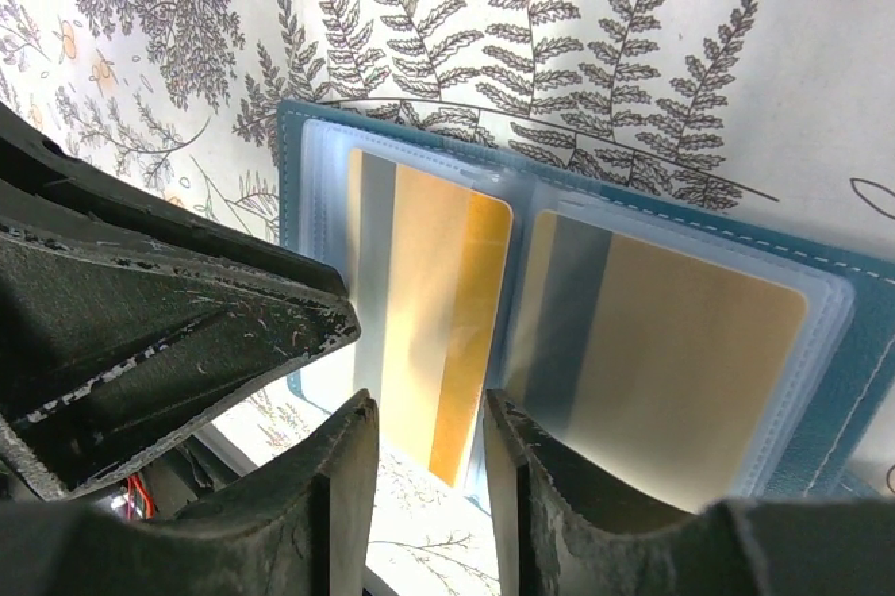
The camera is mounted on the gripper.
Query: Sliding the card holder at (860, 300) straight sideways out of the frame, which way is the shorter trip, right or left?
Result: right
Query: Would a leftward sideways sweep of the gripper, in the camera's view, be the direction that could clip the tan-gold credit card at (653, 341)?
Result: no
